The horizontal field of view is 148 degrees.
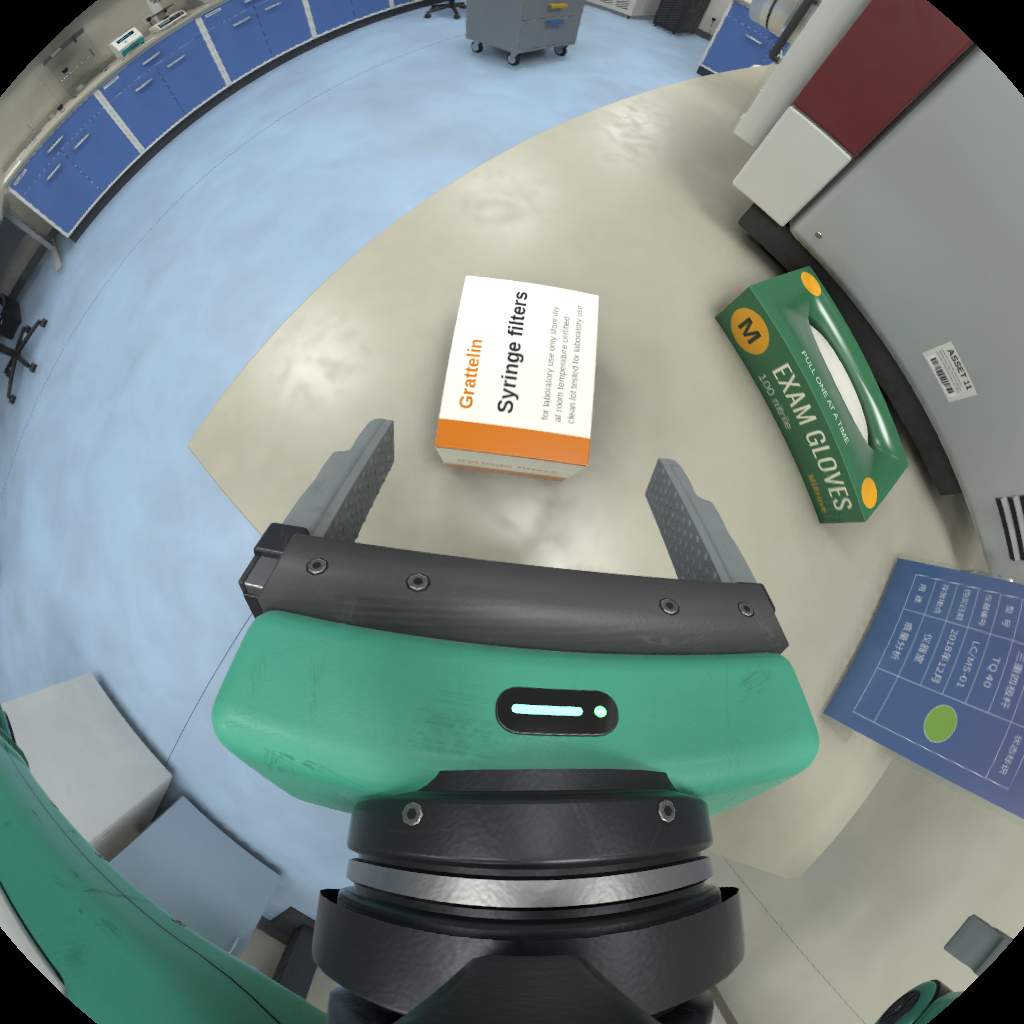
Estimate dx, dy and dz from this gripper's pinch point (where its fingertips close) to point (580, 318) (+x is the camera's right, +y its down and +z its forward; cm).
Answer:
(3.8, -10.2, 6.9)

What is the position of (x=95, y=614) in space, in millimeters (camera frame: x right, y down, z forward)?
(-1801, 443, 993)

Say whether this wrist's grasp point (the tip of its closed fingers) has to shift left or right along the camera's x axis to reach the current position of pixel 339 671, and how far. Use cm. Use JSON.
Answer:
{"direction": "left", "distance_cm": 3.3}

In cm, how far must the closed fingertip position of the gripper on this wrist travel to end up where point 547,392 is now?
8.3

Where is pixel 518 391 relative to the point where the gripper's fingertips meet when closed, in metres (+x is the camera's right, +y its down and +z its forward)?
(-0.002, -0.048, 0.064)

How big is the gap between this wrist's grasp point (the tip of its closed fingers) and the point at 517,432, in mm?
67

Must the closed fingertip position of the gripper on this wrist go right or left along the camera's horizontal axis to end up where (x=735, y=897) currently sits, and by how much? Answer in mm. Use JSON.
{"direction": "right", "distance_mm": 24}

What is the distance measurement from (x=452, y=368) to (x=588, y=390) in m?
0.083

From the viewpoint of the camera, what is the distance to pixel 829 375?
26.3 centimetres

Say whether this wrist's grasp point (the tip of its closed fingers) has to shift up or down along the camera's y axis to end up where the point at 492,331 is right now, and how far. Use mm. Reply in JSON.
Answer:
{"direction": "up", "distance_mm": 89}

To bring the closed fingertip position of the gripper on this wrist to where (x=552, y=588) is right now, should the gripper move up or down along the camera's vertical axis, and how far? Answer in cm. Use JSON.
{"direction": "down", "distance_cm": 3.8}

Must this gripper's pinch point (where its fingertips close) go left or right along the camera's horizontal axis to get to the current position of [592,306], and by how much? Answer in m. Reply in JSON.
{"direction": "right", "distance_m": 0.047}

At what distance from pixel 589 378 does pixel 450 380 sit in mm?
84

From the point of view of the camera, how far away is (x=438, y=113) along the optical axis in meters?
1.217

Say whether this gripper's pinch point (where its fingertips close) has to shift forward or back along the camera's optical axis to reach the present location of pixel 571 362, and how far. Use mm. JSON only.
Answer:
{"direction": "forward", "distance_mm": 67}

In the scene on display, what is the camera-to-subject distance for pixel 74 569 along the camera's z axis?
3.242ft

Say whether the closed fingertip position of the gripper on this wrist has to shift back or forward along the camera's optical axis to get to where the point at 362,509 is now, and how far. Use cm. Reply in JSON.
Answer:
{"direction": "back", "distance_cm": 3.7}

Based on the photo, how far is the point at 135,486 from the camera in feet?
3.429

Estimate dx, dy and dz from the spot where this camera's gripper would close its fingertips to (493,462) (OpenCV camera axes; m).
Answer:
(-0.018, -0.009, 0.090)

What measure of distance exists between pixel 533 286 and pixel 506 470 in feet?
0.423
